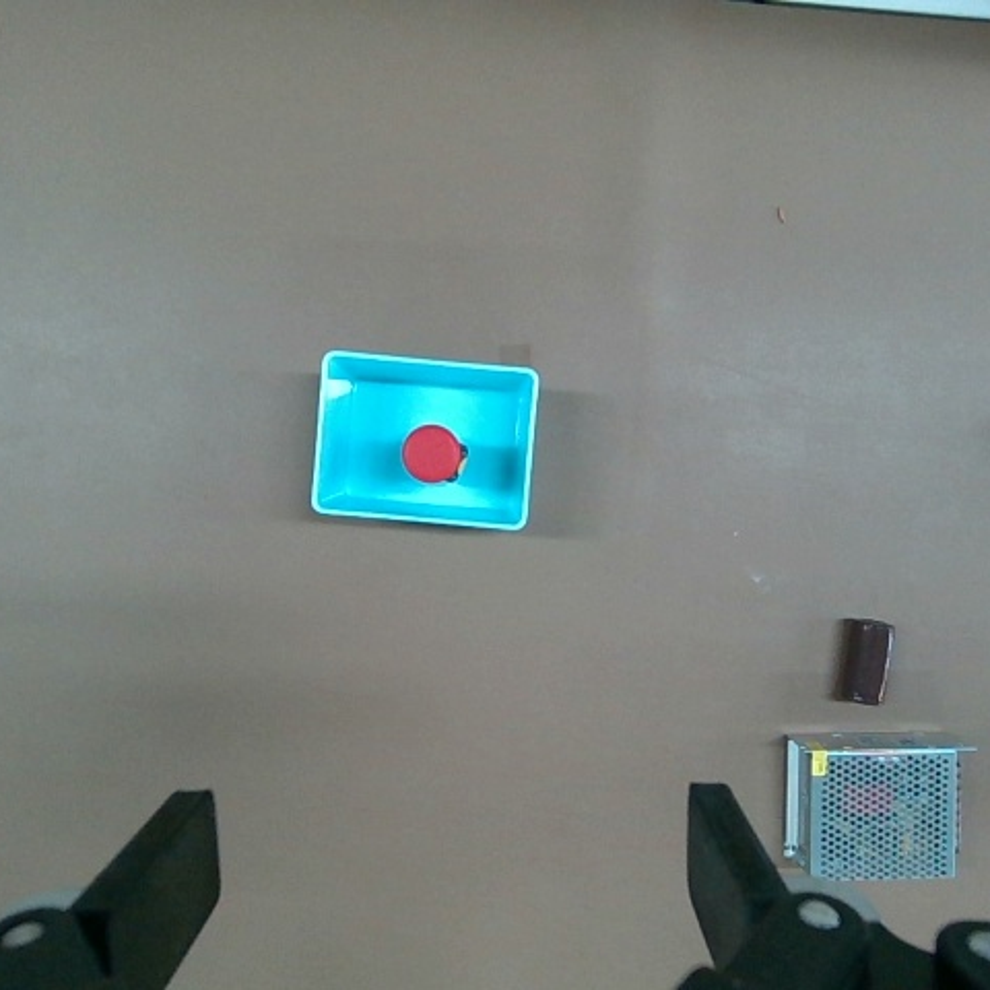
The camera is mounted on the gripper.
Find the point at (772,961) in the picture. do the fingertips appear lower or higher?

higher

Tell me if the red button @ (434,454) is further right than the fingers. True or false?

false

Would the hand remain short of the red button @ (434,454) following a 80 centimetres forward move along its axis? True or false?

false

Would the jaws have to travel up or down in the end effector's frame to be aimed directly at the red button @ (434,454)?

up

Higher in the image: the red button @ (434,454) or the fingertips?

the red button @ (434,454)

